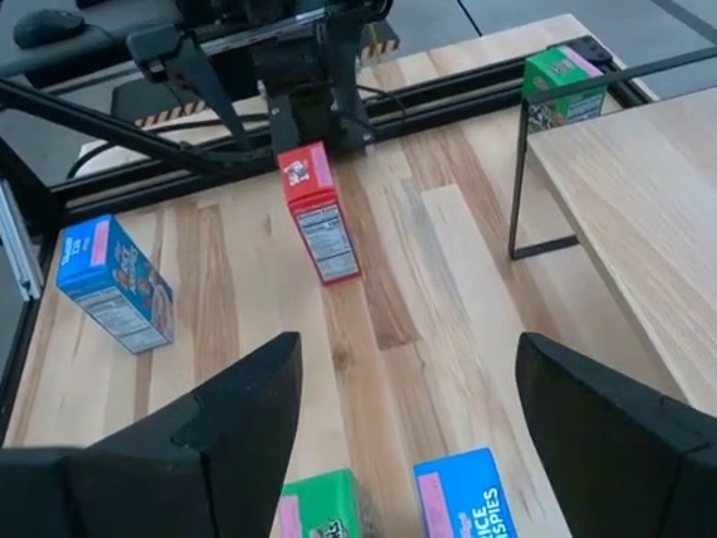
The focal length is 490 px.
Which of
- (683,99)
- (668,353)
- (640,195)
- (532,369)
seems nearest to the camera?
(532,369)

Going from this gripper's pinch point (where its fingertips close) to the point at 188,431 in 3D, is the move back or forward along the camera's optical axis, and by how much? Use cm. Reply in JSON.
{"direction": "back", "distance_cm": 4.6}

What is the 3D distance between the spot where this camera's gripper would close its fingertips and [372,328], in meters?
0.349

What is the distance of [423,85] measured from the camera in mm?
642

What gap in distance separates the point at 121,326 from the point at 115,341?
0.226 ft

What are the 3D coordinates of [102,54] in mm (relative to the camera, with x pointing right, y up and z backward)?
(-438, 367, -831)

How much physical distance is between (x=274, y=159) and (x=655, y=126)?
417 millimetres

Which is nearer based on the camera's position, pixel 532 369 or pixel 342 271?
pixel 532 369

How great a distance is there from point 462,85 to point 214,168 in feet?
1.115

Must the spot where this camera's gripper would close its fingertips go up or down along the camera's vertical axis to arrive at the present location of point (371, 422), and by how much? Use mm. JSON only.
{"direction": "down", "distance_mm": 108}

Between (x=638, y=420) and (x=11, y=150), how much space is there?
0.664 meters

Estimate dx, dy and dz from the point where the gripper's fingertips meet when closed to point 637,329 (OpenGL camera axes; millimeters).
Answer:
(141, -14, -153)

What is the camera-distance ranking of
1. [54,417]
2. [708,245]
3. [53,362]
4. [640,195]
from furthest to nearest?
1. [53,362]
2. [54,417]
3. [640,195]
4. [708,245]

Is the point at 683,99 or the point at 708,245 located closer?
the point at 708,245

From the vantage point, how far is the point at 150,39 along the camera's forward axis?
1.106 ft

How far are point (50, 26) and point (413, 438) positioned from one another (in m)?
0.904

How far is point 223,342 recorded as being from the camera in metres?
0.478

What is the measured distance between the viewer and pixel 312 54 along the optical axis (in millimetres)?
516

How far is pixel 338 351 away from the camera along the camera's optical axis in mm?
447

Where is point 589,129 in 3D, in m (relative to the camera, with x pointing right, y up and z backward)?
(0.170, 0.103, -0.352)

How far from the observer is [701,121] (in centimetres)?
33.7

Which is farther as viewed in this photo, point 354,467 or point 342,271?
point 342,271

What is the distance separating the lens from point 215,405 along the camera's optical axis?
0.230 ft

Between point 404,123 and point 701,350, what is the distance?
1.464ft

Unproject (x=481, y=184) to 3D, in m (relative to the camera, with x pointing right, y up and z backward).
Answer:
(0.139, 0.095, -0.542)

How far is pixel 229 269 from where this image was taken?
535 mm

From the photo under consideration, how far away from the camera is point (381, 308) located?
1.532 feet
